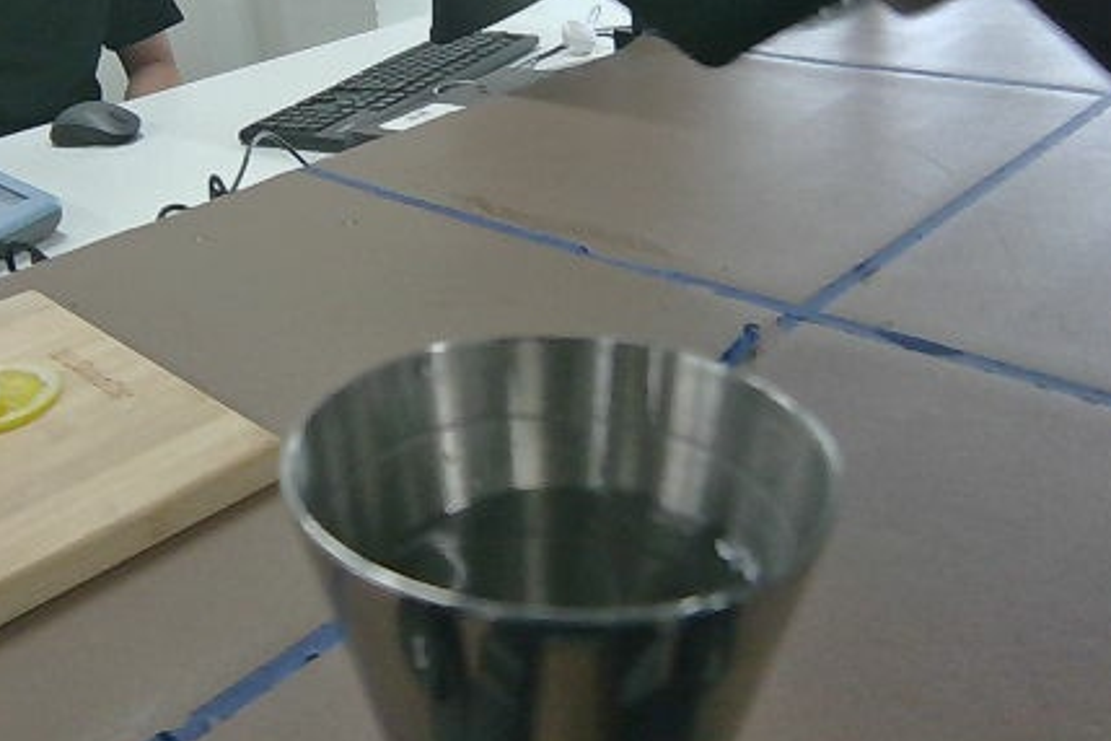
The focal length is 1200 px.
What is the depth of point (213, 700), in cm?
36.6
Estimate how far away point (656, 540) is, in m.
0.126
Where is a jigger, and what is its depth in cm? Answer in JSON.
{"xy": [563, 535], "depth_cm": 12.9}
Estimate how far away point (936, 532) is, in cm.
40.8
